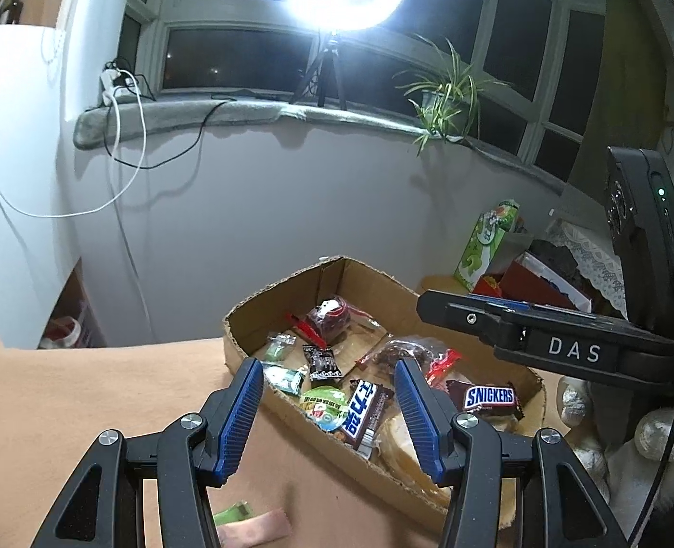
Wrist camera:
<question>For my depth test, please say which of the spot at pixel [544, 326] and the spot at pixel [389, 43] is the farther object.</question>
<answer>the spot at pixel [389, 43]</answer>
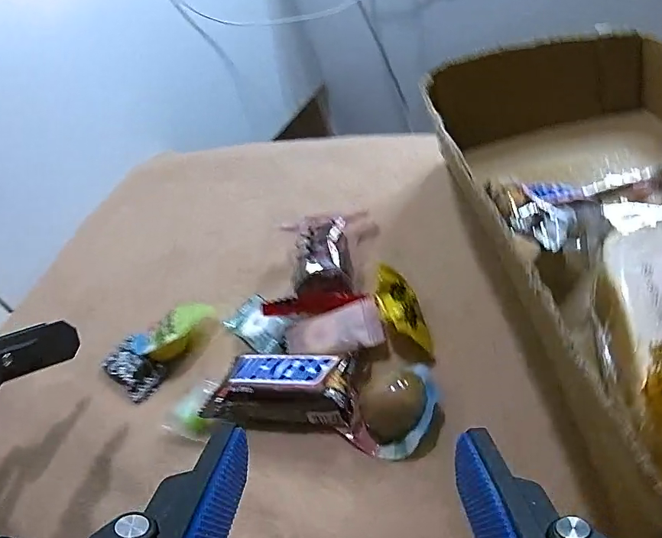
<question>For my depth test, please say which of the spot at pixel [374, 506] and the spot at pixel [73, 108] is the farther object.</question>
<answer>the spot at pixel [73, 108]</answer>
